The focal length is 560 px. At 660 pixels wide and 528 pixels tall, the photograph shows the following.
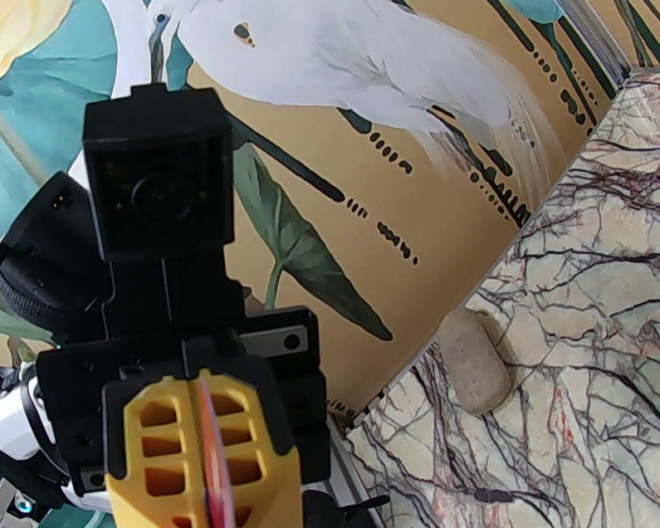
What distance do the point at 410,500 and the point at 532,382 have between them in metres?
0.18

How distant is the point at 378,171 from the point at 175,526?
25.38 inches

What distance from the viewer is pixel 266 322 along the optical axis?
0.21 meters

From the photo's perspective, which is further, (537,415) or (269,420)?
(537,415)

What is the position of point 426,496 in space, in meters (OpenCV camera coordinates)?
(0.107, 0.238, 0.539)

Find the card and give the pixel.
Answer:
(222, 515)

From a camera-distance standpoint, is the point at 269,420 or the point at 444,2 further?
the point at 444,2

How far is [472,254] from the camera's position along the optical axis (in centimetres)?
79.2

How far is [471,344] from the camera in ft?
1.96

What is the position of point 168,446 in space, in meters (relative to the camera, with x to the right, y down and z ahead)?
(-0.044, 0.050, 0.143)

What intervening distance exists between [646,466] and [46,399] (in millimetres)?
426

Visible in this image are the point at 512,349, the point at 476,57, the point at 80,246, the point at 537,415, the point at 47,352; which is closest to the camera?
the point at 47,352

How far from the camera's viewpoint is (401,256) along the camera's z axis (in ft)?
2.51

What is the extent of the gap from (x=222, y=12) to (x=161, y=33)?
79 mm

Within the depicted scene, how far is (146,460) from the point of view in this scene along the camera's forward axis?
135 mm

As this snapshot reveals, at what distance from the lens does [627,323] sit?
0.48 metres

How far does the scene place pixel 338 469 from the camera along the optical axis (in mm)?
680

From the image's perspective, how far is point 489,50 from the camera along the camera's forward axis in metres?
0.73
